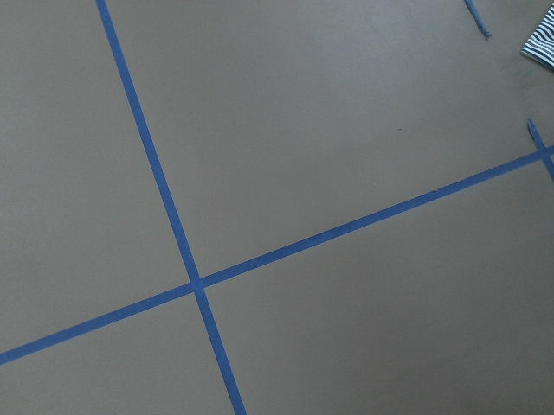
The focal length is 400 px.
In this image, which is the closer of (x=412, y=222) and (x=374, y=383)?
(x=374, y=383)

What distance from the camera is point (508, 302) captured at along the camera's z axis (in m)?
0.42

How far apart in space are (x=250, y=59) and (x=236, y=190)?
0.490 ft

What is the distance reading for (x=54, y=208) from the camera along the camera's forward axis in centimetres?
40.3

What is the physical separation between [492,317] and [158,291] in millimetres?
340

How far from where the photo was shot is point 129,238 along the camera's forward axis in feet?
1.32

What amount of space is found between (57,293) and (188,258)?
12.9cm

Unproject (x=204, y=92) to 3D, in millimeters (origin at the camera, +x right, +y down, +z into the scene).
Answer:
(-78, -127, 435)

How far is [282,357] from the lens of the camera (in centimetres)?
39.4

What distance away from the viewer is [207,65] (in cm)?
44.0

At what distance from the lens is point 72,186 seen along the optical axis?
0.41m

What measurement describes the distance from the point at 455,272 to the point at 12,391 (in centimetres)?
44.7

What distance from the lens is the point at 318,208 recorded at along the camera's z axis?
1.382ft

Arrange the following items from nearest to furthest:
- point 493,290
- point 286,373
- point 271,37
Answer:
point 286,373, point 493,290, point 271,37

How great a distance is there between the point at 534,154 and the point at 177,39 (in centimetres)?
41.6

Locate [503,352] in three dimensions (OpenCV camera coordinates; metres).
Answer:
(0.230, 0.145, 0.408)

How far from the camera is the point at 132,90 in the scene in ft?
1.41

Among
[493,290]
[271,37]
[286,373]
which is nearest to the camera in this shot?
[286,373]

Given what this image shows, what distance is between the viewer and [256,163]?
0.42 metres

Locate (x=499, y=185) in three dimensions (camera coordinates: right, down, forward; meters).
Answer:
(0.242, -0.027, 0.438)

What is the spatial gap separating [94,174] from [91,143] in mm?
33

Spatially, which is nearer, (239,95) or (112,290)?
(112,290)
